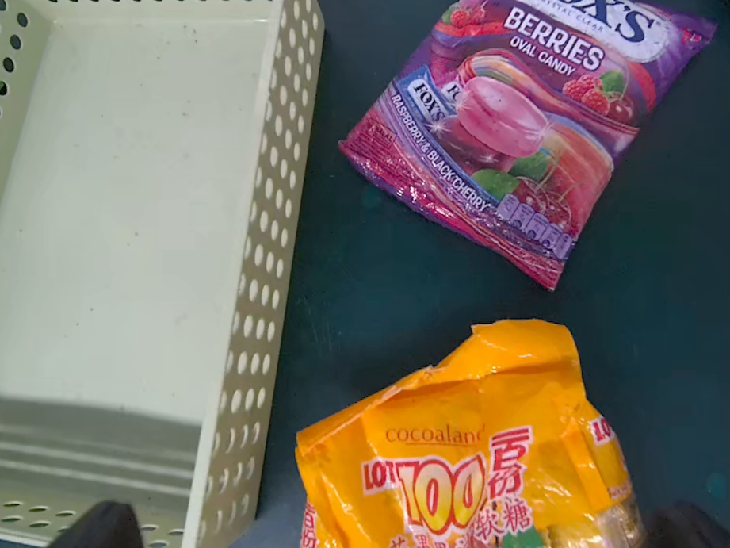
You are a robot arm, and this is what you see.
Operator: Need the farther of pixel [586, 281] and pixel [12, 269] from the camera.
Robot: pixel [12, 269]
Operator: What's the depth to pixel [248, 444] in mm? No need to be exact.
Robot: 259
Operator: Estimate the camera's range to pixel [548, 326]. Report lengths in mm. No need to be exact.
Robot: 242
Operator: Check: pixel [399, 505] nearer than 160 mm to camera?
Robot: No
